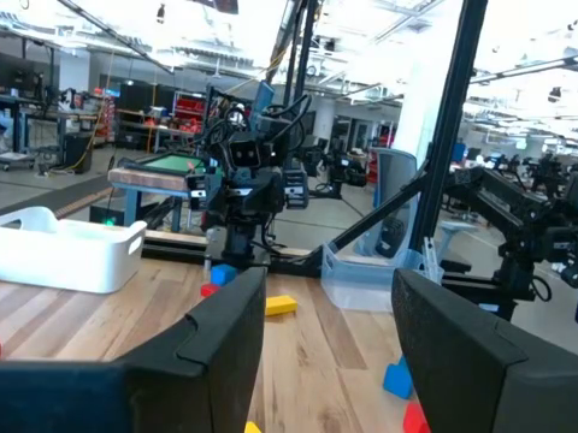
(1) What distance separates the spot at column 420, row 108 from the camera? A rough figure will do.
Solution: 12 feet
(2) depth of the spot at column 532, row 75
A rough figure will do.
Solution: 14 feet
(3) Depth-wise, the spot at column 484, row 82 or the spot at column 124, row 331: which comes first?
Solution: The spot at column 124, row 331
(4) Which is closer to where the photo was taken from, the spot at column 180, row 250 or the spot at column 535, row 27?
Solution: The spot at column 180, row 250
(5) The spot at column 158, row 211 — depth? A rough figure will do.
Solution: 7 feet
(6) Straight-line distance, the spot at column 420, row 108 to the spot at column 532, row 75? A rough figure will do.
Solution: 6 feet
